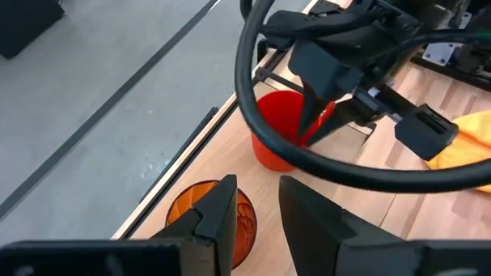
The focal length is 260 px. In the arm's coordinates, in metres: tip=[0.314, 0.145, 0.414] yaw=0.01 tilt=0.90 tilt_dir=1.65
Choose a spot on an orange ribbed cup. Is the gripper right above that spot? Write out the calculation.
Orange ribbed cup: at (245, 231)
Going straight down, the gripper lands at: (260, 263)
Error right in the image ≈ -0.014 m
Error up in the image ≈ 0.018 m
Image right, in the arm's axes = (cos(yaw), sin(yaw)) = (cos(0.01), sin(0.01)) = (1.000, 0.010)
Image up, in the arm's axes = (-sin(yaw), cos(yaw)) = (-0.010, 1.000)
Move = error right × image right + error up × image up = -0.014 × (1.000, 0.010) + 0.018 × (-0.010, 1.000) = (-0.014, 0.018) m
New position = tip + move = (0.314, 0.145) + (-0.014, 0.018) = (0.300, 0.163) m
Length of the move = √((-0.014)² + 0.018²) = 0.023 m
Lined up (within 0.02 m)? 0.023 ≥ 0.02, so no
